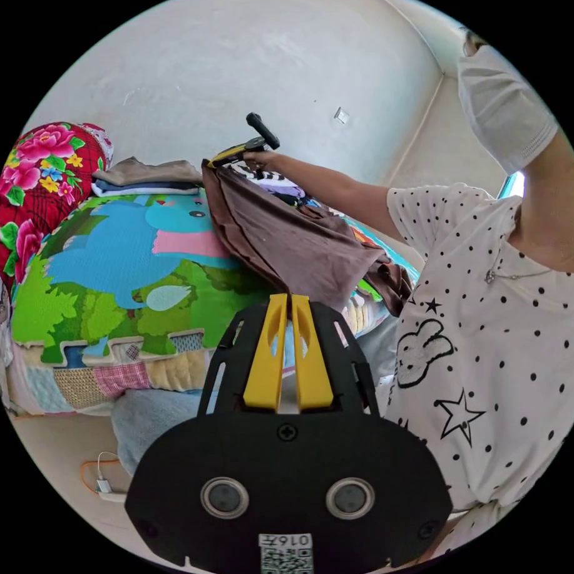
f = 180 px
### Depth estimate for the point at column 294, row 151, please. In centimeters, please. Leave out the unit.
112.1

### Tell me the distance from the viewpoint to the point at column 296, row 146. In centimeters, please. Leave out the unit.
109.4

### Estimate the distance from the camera to the point at column 272, row 370. In centimeters, please. Leave out the unit.
7.1

### Please tell me whether the point at column 183, row 210 or the point at column 181, row 193 is farther from the camera.
point at column 181, row 193

### Could you check which is nearer to the camera, the point at column 140, row 302 or the point at column 156, row 193?
point at column 140, row 302

